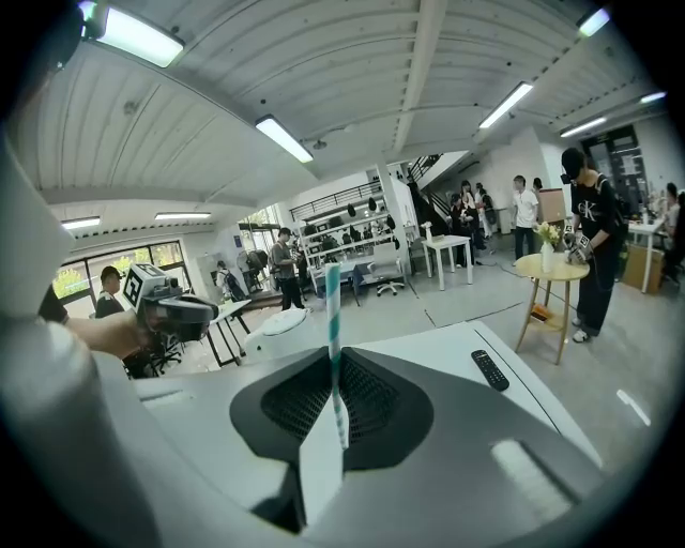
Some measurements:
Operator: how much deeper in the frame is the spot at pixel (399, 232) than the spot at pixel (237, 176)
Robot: 0.82 meters
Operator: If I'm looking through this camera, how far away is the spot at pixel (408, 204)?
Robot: 4.91 meters
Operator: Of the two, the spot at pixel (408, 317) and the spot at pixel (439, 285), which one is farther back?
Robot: the spot at pixel (439, 285)
